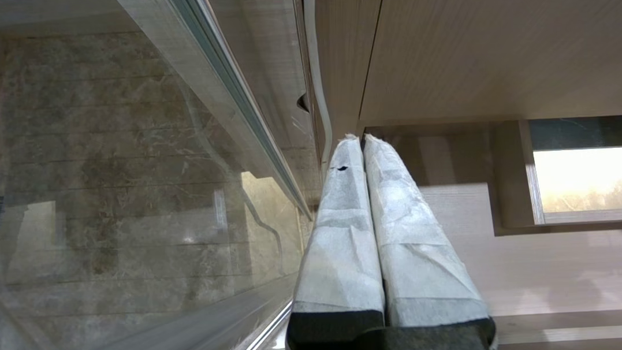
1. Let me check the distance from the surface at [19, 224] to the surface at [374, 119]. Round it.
About 99 cm
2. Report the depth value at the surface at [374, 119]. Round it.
About 51 cm
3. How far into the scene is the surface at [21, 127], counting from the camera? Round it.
About 106 cm
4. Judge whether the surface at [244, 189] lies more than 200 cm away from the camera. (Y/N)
N
